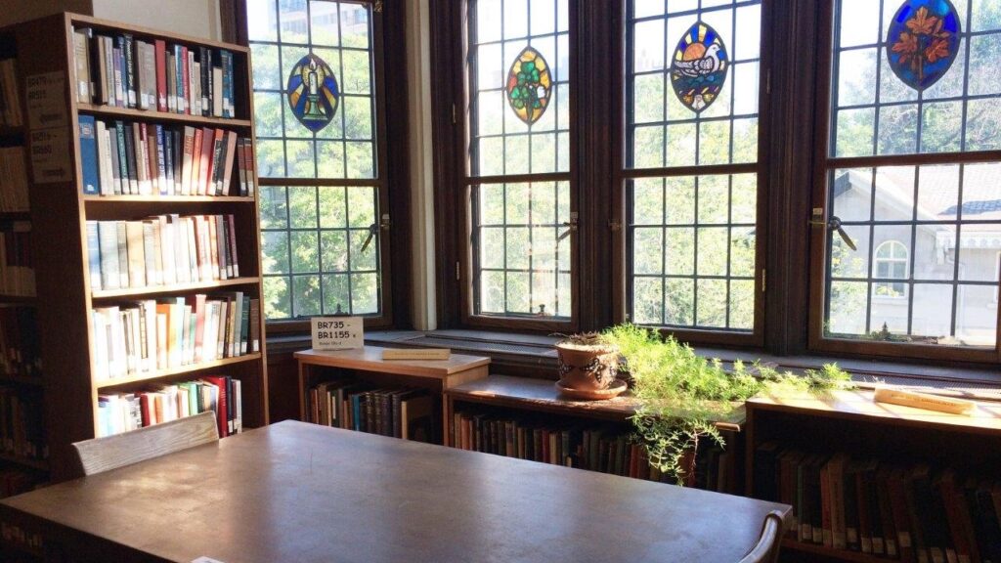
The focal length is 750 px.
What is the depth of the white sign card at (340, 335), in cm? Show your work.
Edge pixels: (310, 334), (363, 332)
Physical span: about 26.3 cm
Span in the image = sqrt((363 - 310)^2 + (334 - 332)^2) = 53 px
Distance = focal length * physical span / span in the image = 750 * 26.3 / 53 = 372.2 cm
